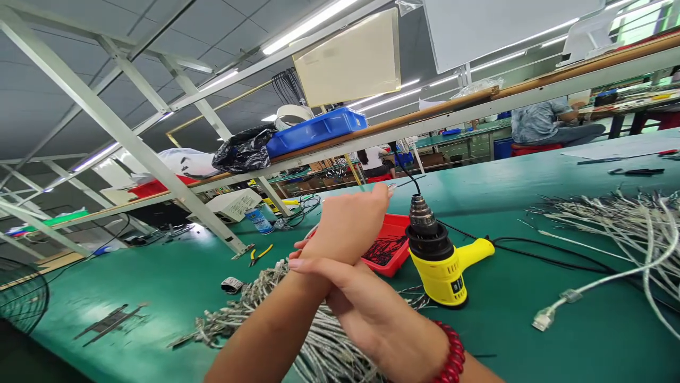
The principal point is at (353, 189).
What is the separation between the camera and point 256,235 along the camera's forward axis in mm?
1461

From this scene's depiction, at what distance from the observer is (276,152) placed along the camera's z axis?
17.35 inches

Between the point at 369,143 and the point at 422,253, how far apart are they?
0.307 meters

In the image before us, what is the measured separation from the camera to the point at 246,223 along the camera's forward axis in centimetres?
145.9

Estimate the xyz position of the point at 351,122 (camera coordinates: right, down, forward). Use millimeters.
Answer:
(-4, -205, 382)

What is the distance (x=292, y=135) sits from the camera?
1.316 feet

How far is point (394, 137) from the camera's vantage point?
1.193 ft

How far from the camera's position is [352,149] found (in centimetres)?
39.9

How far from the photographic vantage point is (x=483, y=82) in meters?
0.430

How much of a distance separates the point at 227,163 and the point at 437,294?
0.606 m

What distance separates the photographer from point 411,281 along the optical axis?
1.344 feet

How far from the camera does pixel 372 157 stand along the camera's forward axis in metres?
2.650

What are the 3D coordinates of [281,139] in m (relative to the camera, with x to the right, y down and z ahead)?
(-0.179, -0.164, 0.411)

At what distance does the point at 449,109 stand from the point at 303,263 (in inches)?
15.97

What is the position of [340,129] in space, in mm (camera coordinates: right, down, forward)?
(-29, -179, 373)
